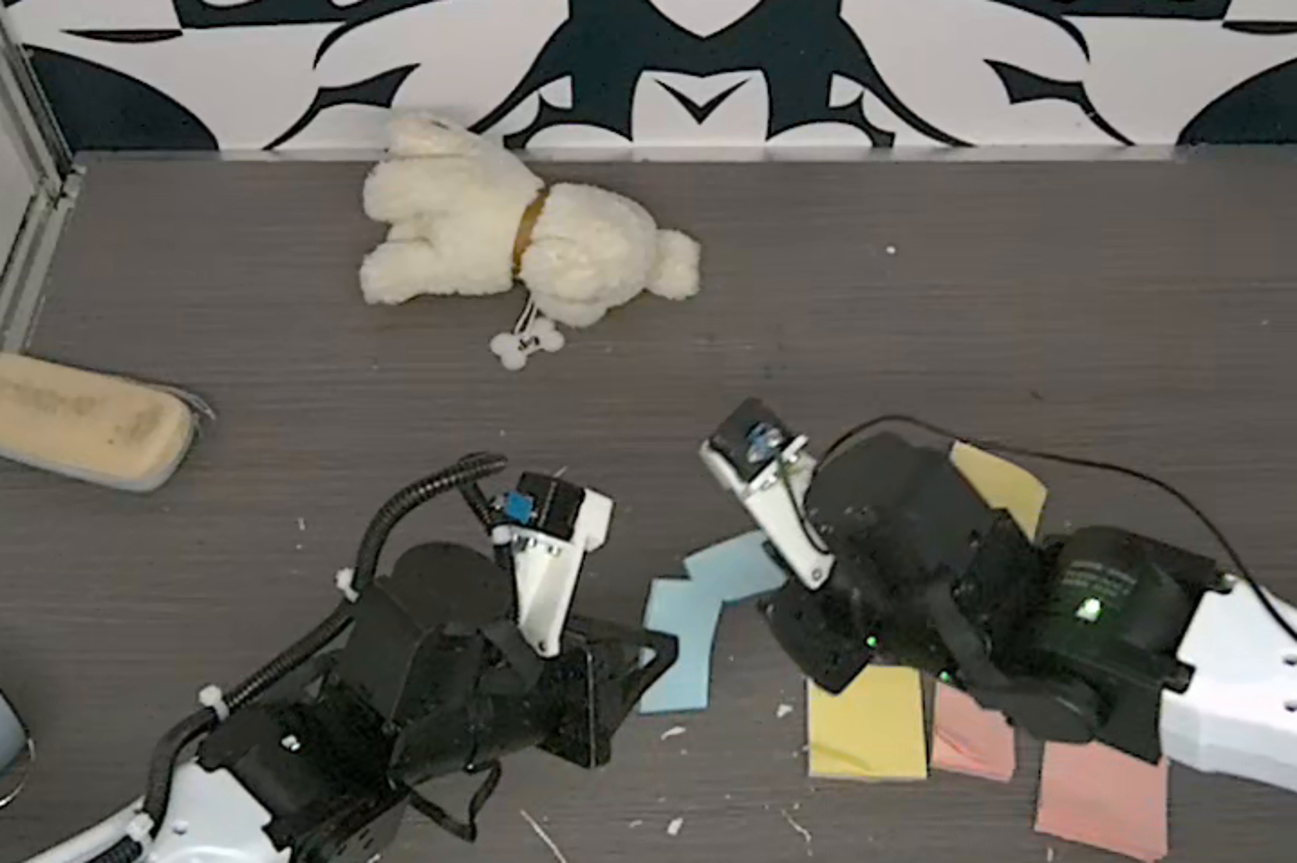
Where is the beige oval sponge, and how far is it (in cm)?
(47, 414), 99.7 cm
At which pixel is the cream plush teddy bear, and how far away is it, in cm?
(447, 203), 105.4 cm
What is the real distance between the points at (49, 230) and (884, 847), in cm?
86.9
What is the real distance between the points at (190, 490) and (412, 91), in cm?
40.0
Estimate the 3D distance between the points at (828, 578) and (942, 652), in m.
0.11
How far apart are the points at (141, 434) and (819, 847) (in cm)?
55.1
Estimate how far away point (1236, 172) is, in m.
1.24
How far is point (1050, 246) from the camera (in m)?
1.19
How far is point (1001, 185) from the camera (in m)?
1.23
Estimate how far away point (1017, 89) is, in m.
1.22
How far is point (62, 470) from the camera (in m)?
1.01
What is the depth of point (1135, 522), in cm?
99.7
